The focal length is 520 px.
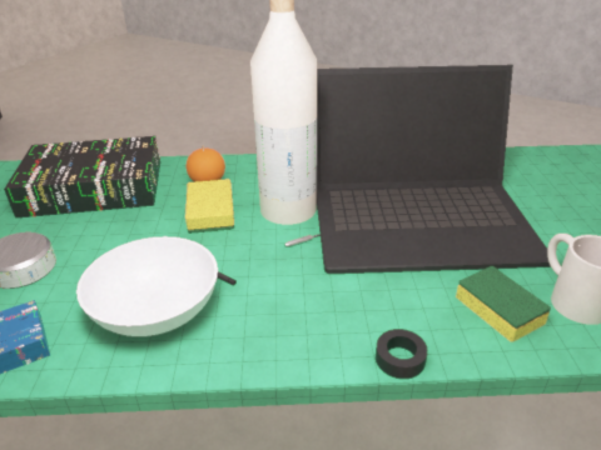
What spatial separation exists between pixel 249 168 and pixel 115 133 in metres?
1.928

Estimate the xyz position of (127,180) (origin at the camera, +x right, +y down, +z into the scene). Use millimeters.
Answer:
(-266, -68, 793)

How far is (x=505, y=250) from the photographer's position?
0.697 metres

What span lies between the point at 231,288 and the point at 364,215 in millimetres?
237

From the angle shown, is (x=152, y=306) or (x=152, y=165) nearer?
(x=152, y=306)

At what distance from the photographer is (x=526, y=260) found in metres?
0.679

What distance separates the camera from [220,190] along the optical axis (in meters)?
0.806

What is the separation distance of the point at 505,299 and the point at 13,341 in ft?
1.789

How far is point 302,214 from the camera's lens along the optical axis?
77.4 cm

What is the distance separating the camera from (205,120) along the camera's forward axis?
107.97 inches

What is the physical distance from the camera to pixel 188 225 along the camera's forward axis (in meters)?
0.751

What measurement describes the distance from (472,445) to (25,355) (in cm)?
99.2

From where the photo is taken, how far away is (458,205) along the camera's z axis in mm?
791

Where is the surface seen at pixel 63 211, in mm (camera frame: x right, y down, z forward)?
(-369, -20, 806)

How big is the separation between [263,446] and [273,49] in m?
0.901

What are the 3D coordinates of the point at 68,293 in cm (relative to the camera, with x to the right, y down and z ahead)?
(-29.4, 8.6, 65.5)

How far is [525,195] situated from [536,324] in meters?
0.317

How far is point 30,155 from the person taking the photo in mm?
859

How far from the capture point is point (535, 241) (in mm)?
713
